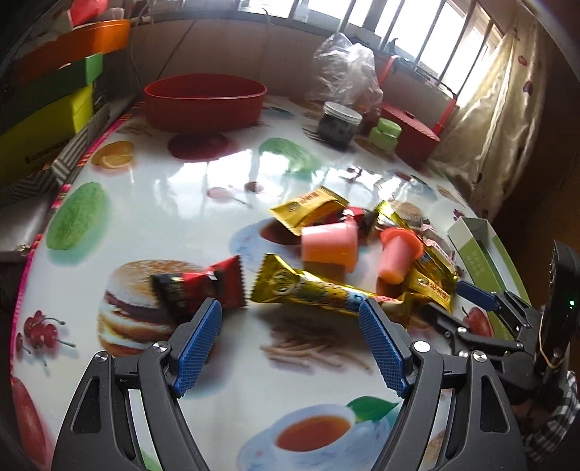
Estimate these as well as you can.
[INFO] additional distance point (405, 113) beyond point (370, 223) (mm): 228
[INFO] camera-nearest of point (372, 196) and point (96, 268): point (96, 268)
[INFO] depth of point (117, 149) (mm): 216
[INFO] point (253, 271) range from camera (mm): 171
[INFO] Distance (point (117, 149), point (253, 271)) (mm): 257
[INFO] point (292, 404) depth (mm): 118
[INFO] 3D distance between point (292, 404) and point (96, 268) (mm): 177
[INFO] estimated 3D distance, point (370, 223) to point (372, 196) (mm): 70
